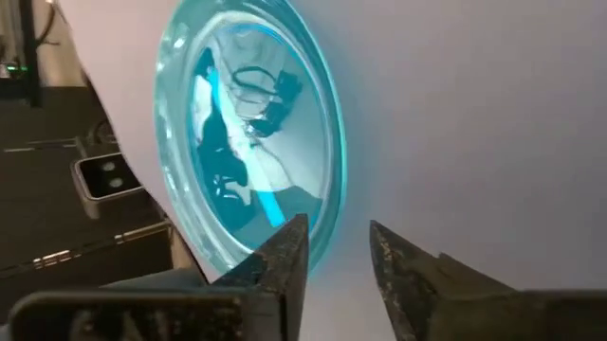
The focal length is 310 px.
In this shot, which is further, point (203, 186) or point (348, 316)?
point (203, 186)

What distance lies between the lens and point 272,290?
0.188ft

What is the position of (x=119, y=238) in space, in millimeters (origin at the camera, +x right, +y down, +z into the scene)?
(-1305, 463, 2148)

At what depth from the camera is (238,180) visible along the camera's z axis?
0.576ft

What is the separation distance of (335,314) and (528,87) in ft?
0.41

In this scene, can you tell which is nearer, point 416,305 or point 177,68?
point 416,305

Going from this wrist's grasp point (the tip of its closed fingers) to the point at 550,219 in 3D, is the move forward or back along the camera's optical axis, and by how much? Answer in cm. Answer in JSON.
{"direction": "back", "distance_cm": 2.4}

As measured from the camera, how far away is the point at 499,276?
0.317ft

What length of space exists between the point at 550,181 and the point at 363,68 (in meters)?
0.07

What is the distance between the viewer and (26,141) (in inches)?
82.46

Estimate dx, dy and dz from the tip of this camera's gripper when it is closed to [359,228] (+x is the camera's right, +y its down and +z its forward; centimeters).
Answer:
(1.3, 0.5, 2.1)

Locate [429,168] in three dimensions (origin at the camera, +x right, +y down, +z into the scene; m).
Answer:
(0.043, -0.001, 0.105)

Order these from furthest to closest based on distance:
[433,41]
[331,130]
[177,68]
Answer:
[177,68] → [331,130] → [433,41]

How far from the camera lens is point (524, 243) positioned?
0.09 m

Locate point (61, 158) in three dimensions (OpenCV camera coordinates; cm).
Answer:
(-171.8, -9.7, 215.1)

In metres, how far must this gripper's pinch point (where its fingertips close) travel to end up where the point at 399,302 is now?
0.04

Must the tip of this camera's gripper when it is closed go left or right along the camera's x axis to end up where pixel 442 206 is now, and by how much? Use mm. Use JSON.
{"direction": "right", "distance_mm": 36}

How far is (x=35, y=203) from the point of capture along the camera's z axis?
2.00 m

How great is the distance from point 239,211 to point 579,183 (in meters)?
0.15

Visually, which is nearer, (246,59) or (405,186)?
(405,186)

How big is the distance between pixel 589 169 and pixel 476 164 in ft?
0.09

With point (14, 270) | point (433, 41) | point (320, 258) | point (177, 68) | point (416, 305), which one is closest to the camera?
point (416, 305)

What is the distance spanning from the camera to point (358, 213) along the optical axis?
129 millimetres

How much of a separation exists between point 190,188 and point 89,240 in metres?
2.36

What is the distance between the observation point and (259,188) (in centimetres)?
16.4

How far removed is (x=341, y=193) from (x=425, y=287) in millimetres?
69

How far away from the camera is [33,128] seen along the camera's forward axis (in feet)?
7.02
